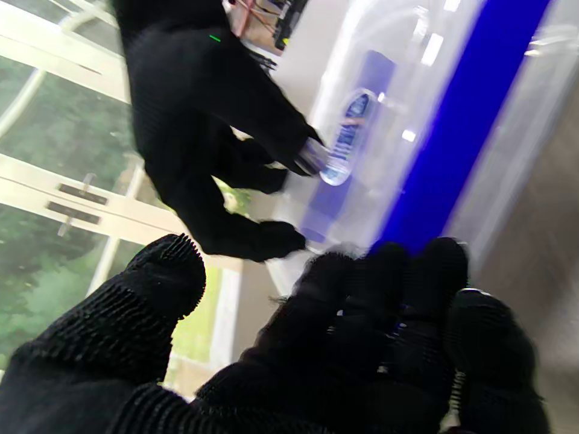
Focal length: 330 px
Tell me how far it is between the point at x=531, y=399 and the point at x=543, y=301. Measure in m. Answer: 0.063 m
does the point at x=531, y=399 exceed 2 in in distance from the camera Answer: yes
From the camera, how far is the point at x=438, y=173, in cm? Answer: 12.9 cm
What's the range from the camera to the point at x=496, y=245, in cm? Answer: 15.7 cm
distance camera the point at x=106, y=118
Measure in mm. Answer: 603 mm
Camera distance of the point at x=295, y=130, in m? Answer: 0.141 m
